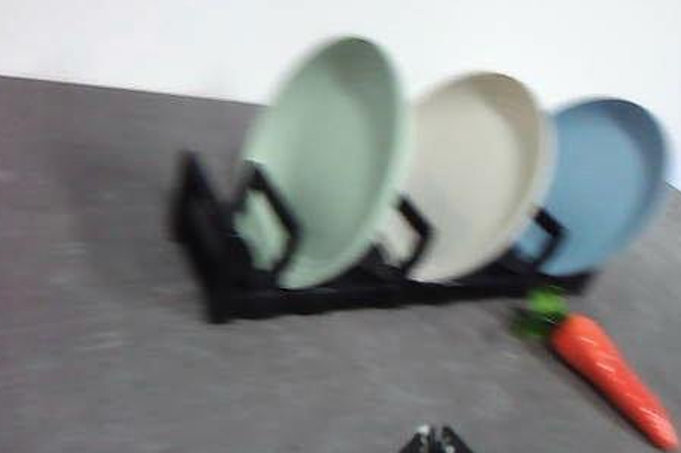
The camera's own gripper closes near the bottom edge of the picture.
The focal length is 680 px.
> does the gripper's pointing line pass within 50 mm of the green plate at (326, 160)
(yes/no)
no
> tcp to the plate rack at (245, 272) along the approach axis, how far
[mm] A rough figure will do.
approximately 363 mm
> Is the plate rack at (245, 272) right of the gripper or left of it?
left
> How far in front of the end effector tip, along its axis, is the green plate at (326, 160)? [mm] A rough figure will do.
approximately 440 mm
